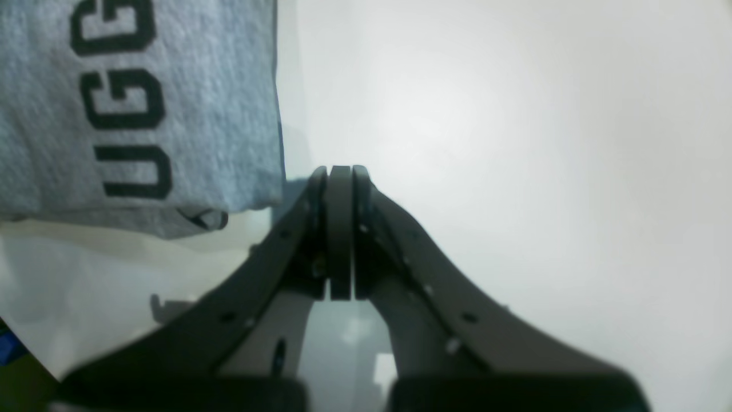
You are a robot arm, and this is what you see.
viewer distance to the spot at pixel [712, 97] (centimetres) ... 13.2
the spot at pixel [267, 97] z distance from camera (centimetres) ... 11.7
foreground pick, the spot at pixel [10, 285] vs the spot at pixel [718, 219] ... spot at pixel [718, 219]
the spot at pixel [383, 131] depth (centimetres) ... 14.3
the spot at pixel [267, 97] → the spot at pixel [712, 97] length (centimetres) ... 18.7
